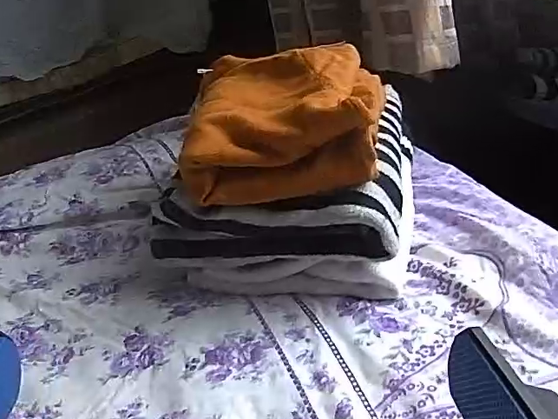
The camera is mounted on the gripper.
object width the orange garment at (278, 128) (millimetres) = 143
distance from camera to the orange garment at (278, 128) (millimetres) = 377
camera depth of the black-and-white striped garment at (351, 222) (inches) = 14.2
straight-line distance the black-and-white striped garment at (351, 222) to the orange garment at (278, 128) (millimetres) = 83
